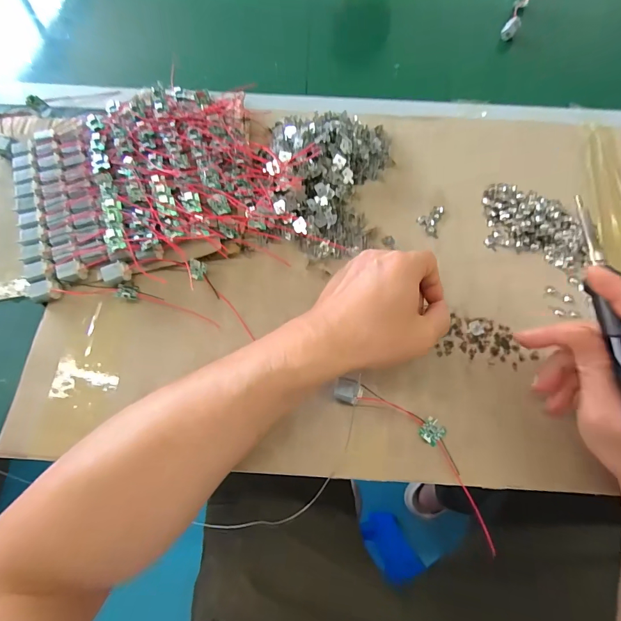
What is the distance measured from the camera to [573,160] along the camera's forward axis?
0.429 m

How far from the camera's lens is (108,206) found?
1.177ft

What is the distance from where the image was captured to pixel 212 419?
24.8cm

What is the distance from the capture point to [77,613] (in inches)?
8.86

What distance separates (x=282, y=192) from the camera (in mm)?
375

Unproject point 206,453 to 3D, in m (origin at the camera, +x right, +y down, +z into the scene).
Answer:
(-0.070, 0.096, 0.249)

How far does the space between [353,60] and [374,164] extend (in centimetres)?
97.5

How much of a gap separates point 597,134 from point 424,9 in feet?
2.964

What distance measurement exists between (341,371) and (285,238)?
0.172 metres

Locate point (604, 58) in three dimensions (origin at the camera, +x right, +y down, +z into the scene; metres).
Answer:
(0.752, -0.646, 0.948)

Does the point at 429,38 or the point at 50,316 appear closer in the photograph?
the point at 50,316

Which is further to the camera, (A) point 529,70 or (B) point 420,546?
(A) point 529,70

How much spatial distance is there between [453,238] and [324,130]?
18.6cm

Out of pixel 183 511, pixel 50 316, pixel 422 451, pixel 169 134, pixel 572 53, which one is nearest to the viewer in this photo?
pixel 183 511

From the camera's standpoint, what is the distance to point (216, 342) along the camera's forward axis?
1.122 feet

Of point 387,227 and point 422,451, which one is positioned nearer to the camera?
point 422,451

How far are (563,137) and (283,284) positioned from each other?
384 mm

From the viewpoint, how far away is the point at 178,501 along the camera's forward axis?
0.247 metres

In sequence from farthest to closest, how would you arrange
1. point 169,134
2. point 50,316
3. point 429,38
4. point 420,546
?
point 429,38 → point 420,546 → point 169,134 → point 50,316

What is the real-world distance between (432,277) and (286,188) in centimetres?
17.2

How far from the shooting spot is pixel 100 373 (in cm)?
32.6

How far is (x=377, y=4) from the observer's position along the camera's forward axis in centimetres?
107.1

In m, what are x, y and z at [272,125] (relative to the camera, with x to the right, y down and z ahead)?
(-0.045, -0.219, 0.437)
